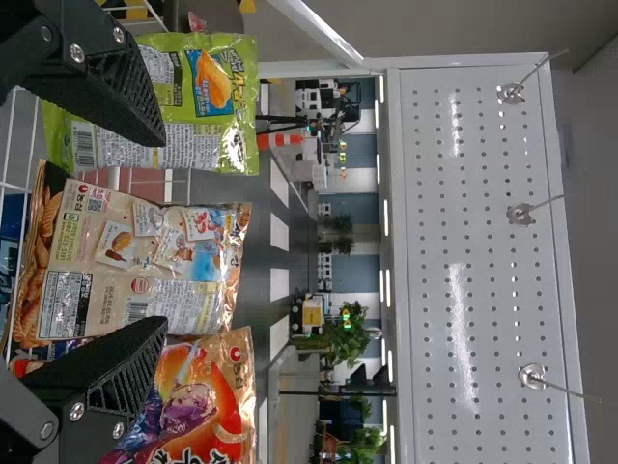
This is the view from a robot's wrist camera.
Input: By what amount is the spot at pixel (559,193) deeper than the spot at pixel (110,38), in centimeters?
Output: 32.1
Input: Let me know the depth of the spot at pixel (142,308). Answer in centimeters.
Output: 36.7
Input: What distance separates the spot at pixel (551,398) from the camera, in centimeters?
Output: 40.3
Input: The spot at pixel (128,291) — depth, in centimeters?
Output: 36.3
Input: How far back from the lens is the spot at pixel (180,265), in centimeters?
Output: 38.7
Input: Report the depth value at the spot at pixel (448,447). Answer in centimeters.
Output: 40.3
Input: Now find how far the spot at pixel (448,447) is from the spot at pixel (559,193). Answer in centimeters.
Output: 30.8
